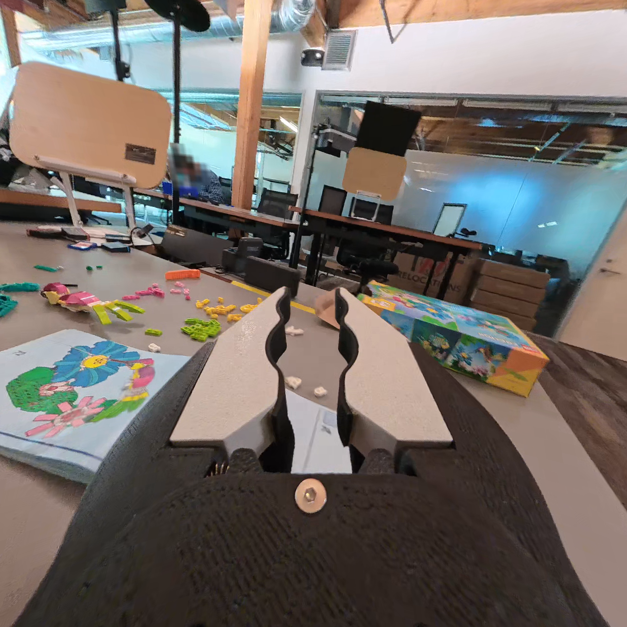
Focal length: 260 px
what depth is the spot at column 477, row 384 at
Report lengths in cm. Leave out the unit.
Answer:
36.2
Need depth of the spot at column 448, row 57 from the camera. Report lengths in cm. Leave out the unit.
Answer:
294.8
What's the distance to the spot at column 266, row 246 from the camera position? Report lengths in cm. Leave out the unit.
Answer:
252.9
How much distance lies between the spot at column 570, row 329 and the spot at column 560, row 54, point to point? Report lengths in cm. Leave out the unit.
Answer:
285.3
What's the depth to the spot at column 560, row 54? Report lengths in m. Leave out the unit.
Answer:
2.590
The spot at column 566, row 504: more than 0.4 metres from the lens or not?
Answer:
No
